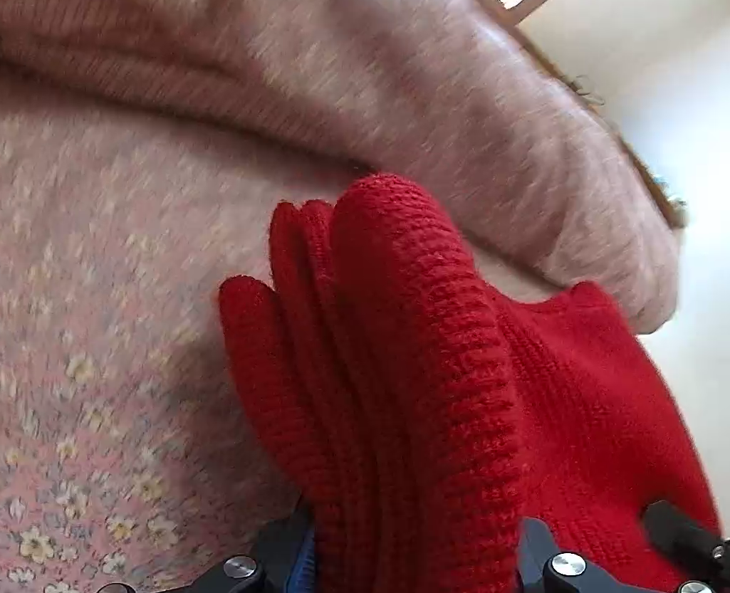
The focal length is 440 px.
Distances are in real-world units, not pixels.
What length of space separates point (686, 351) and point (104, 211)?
190.8cm

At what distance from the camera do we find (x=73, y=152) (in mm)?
193

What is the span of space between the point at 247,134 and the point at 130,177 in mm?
110

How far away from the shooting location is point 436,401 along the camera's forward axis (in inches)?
3.22

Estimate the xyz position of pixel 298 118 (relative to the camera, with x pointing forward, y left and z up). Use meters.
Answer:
(0.280, 0.046, 0.122)

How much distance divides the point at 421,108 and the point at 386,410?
0.842ft

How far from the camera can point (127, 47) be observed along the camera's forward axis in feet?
0.663

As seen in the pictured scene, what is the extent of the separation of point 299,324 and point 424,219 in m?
0.045

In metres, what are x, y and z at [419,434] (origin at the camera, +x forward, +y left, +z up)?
(0.082, -0.011, -0.027)

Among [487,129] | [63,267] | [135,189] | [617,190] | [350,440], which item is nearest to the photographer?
[350,440]

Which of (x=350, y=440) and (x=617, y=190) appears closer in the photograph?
(x=350, y=440)

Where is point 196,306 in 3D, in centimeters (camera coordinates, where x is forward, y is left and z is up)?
(19.6, 7.9, -0.3)

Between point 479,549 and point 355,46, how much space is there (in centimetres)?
28.0

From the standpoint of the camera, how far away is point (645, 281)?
23.97 inches

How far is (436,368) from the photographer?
0.275ft

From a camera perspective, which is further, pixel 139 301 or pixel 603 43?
pixel 603 43

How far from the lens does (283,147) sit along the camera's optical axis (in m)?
0.317

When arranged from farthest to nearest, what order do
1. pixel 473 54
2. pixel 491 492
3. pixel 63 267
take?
pixel 473 54 → pixel 63 267 → pixel 491 492

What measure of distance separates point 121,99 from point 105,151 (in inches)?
2.05

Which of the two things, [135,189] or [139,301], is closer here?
[139,301]

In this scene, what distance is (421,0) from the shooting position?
248mm

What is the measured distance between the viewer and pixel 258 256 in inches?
9.44

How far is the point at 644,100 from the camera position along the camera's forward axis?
6.461 feet
